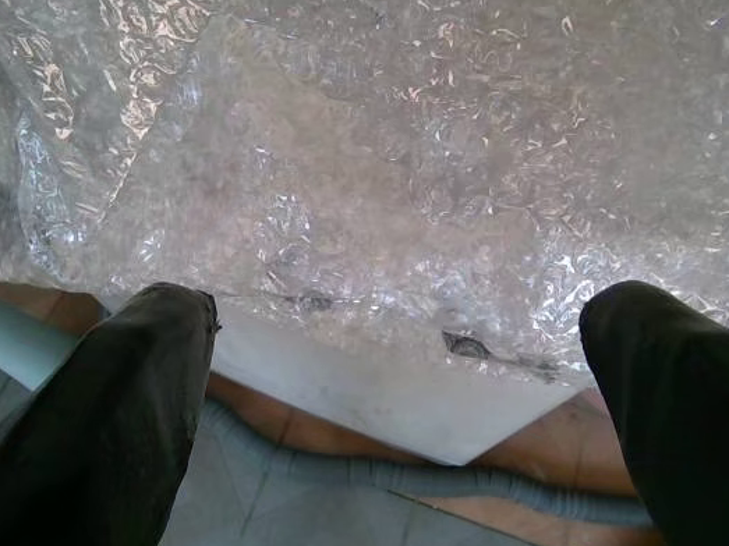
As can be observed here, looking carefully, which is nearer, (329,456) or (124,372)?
(124,372)

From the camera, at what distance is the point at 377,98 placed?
132mm

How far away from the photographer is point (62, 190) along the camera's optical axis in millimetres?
173

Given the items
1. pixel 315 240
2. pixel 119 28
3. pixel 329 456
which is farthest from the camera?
pixel 329 456

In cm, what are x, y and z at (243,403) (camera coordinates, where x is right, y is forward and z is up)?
(-18.4, 85.0, -19.6)

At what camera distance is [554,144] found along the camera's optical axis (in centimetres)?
13.2

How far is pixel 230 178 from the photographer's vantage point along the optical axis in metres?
0.15

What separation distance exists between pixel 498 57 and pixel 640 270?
0.240 ft

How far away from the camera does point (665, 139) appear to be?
0.411 feet

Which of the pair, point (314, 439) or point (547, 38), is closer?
point (547, 38)

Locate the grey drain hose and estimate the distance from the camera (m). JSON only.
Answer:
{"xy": [379, 475], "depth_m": 0.805}

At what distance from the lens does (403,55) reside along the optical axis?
0.404 ft

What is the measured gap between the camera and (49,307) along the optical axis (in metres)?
0.89

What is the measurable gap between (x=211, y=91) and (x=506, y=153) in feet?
0.24

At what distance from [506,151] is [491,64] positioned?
0.02 metres

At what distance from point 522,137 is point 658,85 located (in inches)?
1.17

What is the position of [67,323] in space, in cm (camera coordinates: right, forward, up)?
(-46.8, 88.3, -8.0)

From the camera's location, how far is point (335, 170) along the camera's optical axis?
14.8 cm
